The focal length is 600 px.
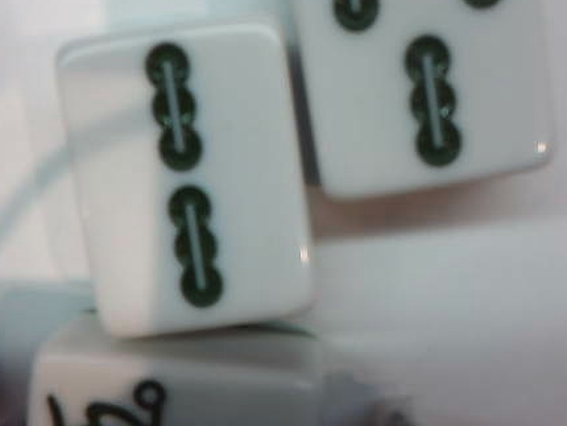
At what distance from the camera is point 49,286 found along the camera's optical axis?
0.110 metres

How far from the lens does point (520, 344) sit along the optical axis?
0.359 ft

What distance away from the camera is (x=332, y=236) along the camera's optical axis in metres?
0.108

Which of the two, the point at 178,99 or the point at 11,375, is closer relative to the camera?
the point at 178,99

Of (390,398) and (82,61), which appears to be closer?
(82,61)

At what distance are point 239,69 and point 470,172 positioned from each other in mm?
35

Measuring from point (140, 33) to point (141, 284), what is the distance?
36mm

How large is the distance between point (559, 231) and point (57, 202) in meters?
0.090

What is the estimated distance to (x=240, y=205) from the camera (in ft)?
0.282

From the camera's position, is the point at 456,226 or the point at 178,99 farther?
the point at 456,226

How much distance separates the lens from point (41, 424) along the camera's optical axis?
9.0 centimetres

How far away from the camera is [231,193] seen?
0.281 feet

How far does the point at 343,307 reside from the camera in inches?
4.30

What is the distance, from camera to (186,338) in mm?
96

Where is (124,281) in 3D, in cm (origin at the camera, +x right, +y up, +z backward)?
(-2.3, -1.0, -8.8)

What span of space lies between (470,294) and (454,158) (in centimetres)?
3.4

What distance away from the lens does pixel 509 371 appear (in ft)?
0.361

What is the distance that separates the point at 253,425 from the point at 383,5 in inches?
2.48

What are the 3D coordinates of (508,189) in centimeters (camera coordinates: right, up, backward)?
(3.9, 0.4, -10.6)

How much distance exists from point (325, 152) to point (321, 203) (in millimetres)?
23

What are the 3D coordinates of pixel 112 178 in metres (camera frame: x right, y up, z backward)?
(-0.025, 0.005, -0.086)
